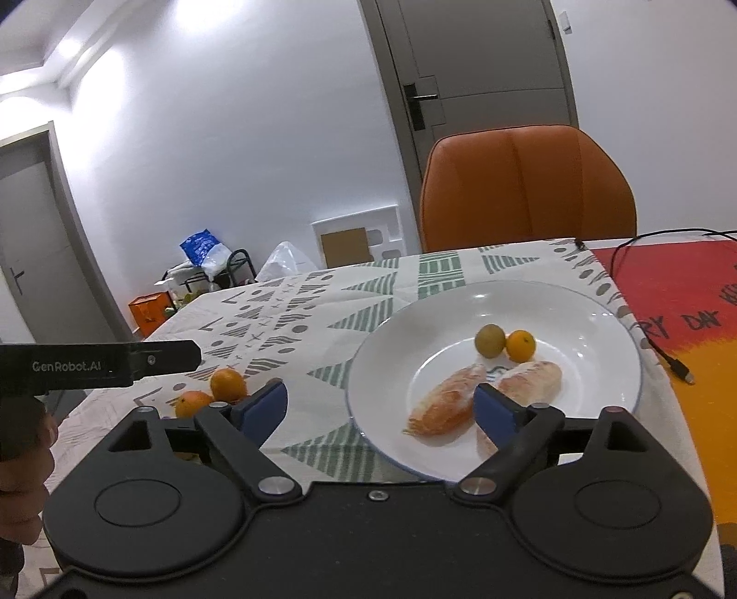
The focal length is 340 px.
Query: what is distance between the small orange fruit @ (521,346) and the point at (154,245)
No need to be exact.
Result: 251 cm
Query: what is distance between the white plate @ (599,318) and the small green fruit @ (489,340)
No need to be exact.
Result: 9 cm
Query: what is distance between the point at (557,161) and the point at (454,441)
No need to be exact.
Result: 67 cm
